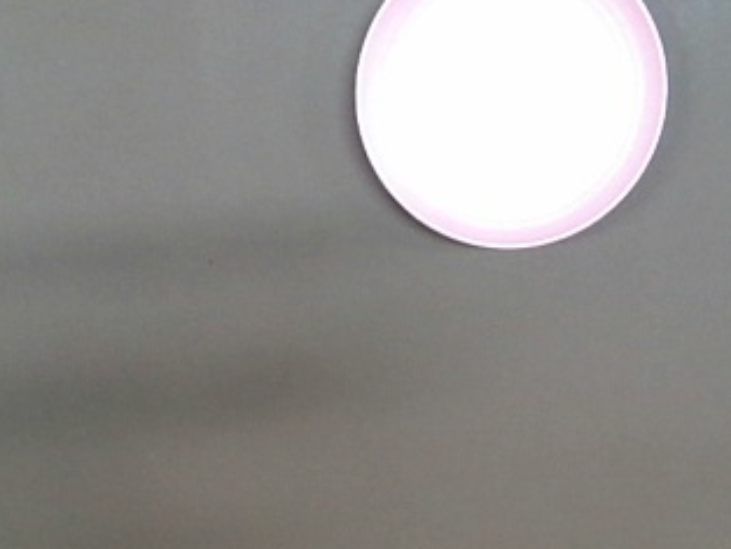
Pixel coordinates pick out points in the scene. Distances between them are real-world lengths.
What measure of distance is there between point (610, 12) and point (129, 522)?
0.483 m

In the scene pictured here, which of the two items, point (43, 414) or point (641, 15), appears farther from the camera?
point (43, 414)

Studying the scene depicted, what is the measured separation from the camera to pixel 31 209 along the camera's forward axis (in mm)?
617

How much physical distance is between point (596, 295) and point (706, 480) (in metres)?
0.158

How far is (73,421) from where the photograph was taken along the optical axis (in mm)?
646

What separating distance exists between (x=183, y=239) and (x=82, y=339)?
0.102m

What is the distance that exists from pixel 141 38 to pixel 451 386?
312 mm

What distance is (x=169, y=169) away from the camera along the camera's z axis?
0.607 metres

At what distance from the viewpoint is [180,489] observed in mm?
653

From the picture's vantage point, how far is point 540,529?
0.647m

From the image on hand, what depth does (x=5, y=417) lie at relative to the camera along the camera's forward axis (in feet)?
2.126

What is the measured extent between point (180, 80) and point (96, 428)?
25.2cm

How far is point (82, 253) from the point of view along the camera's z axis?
0.622m

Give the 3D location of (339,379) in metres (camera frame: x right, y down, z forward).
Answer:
(-0.018, 0.073, 0.631)

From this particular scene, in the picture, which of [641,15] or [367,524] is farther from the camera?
[367,524]

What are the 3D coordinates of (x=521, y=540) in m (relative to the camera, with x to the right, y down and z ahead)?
(0.113, 0.192, 0.649)

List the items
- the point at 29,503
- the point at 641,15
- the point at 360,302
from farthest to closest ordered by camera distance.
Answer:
the point at 29,503 > the point at 360,302 > the point at 641,15

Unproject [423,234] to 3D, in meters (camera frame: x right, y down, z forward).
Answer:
(0.039, -0.027, 0.608)

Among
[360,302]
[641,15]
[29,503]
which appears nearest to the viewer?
[641,15]

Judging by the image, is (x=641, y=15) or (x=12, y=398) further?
(x=12, y=398)

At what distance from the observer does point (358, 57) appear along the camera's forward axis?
0.587 metres

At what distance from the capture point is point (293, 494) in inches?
25.58

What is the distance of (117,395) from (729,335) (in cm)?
42.7
